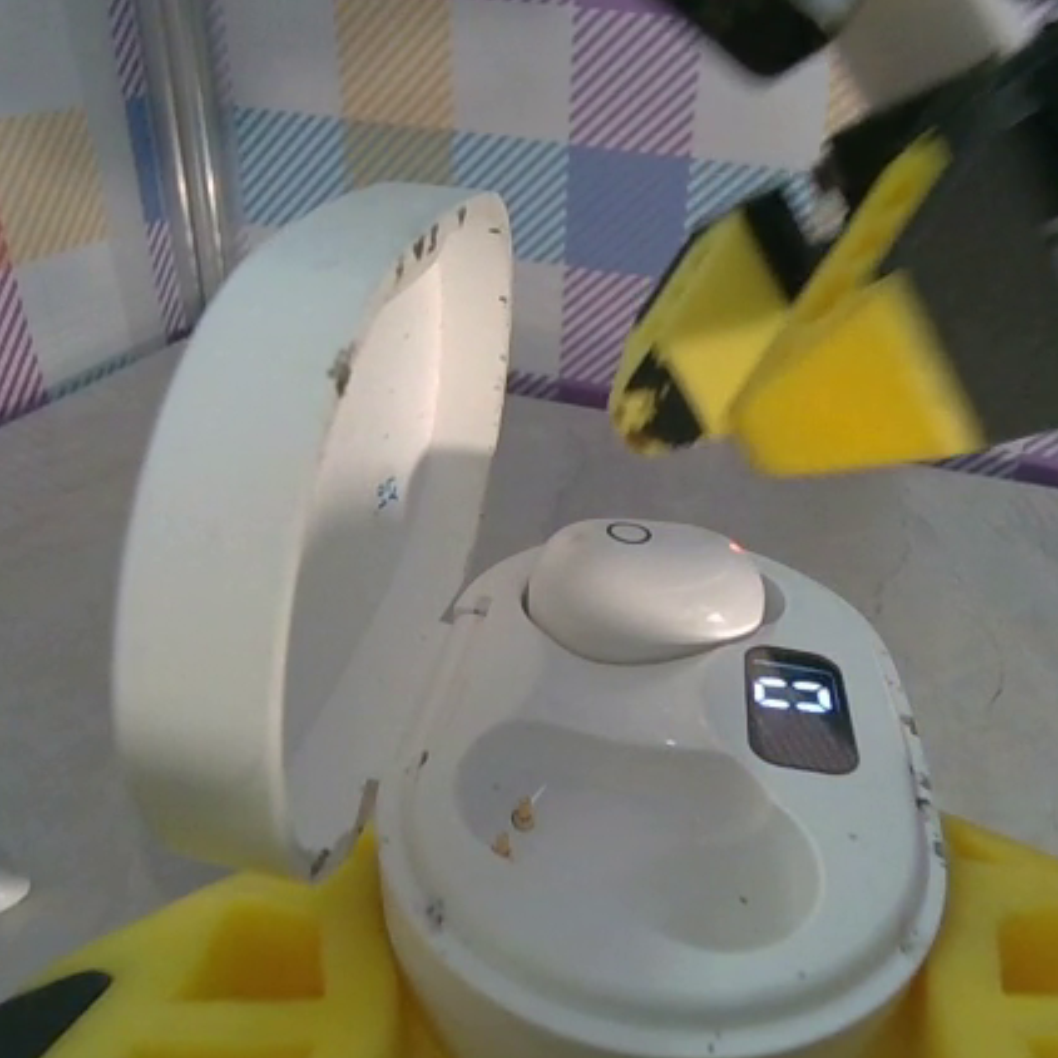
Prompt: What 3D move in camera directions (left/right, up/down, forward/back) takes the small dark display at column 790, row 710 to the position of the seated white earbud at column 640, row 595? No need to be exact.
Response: 1 cm to the left, 1 cm up, 1 cm forward

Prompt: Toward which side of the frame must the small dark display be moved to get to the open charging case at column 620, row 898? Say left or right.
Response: left

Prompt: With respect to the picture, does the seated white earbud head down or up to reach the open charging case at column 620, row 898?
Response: down

